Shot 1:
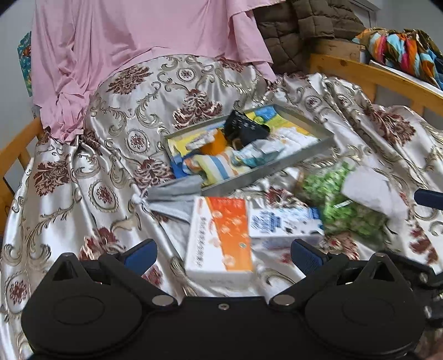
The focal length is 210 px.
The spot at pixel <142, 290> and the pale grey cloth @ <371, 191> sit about 31 centimetres from each other.
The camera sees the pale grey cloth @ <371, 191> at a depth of 25 centimetres.
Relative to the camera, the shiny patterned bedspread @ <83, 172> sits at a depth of 35 centimetres.
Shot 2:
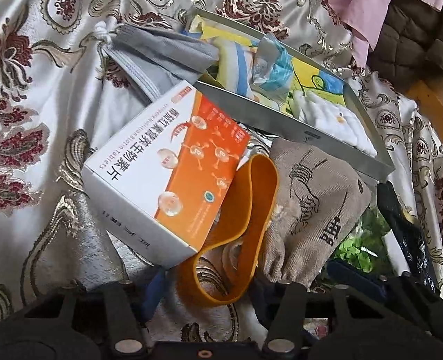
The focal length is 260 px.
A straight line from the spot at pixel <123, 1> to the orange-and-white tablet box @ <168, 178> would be 31 centimetres long.
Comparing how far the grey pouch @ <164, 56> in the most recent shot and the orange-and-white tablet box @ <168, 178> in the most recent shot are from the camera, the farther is the grey pouch.
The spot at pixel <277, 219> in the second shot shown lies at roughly 18 centimetres from the camera.
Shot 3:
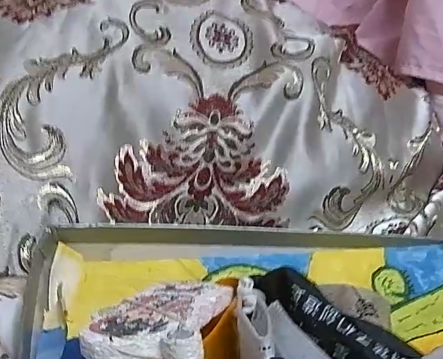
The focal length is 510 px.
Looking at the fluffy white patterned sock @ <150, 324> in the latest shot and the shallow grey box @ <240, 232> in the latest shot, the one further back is the shallow grey box.
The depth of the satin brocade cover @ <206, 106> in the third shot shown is 46 centimetres.
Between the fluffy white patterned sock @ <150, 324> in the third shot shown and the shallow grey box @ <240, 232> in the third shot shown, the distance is 17 centimetres.
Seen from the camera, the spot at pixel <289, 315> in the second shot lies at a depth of 7 centimetres.
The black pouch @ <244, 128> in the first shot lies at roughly 40 centimetres from the camera.
